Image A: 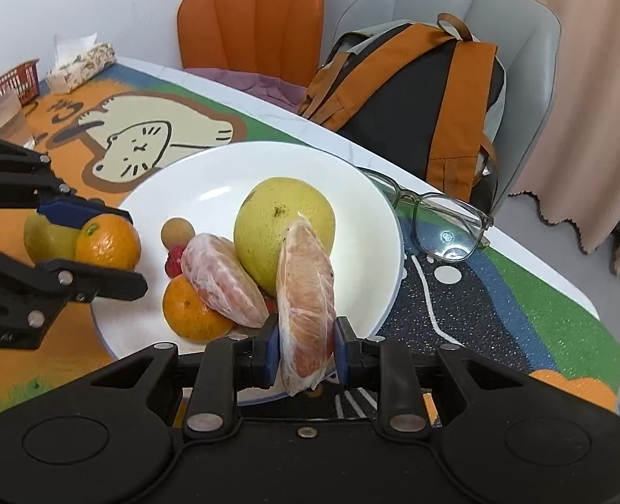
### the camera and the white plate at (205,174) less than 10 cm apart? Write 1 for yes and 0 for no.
0

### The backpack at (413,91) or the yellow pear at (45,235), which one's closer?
the yellow pear

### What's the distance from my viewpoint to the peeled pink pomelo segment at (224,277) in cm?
~15.7 cm

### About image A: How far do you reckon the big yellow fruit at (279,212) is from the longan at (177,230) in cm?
~9.0 cm

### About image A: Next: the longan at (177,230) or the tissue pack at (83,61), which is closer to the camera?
the longan

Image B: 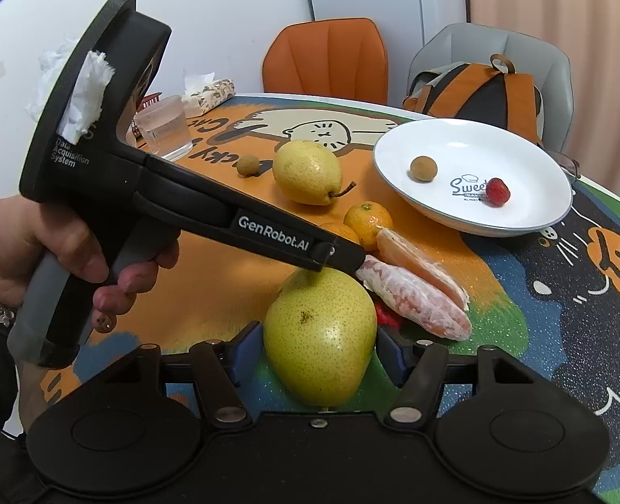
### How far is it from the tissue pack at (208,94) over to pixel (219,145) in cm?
~26.9 cm

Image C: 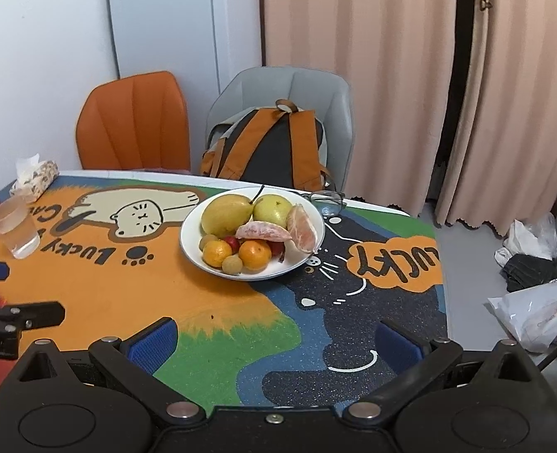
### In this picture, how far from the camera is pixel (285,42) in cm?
~135.4 cm

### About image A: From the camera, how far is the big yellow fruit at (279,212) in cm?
~19.1 cm

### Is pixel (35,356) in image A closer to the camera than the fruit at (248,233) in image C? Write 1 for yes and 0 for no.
1

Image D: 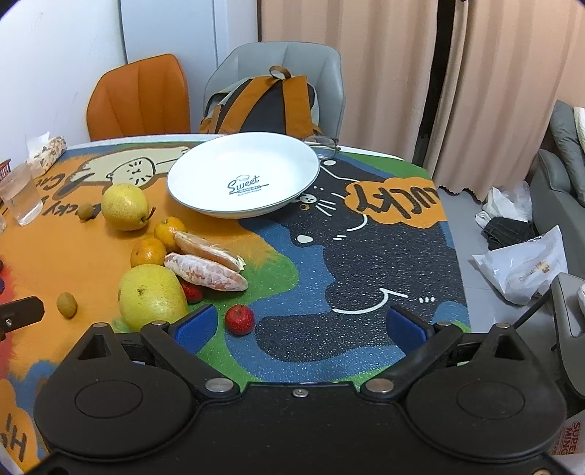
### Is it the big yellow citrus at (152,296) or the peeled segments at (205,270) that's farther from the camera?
the peeled segments

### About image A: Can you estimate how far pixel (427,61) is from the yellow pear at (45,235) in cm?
~56.4 cm

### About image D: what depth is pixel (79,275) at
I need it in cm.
~26.1 cm

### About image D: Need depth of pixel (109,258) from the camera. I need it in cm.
~28.3 cm

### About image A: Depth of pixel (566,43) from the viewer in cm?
~76.1 cm

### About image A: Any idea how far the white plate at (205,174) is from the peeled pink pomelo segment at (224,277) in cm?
~14.4 cm

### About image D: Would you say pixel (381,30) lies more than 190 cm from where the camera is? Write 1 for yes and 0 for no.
0

